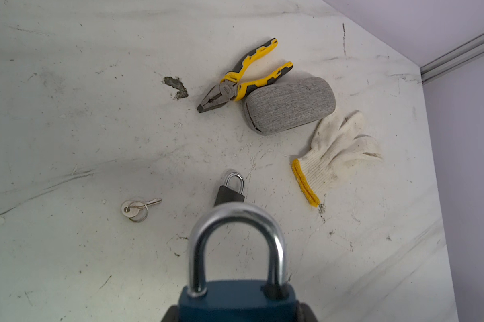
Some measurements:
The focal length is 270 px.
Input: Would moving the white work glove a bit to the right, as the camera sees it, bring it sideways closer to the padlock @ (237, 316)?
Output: no
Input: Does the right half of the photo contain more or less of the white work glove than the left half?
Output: more
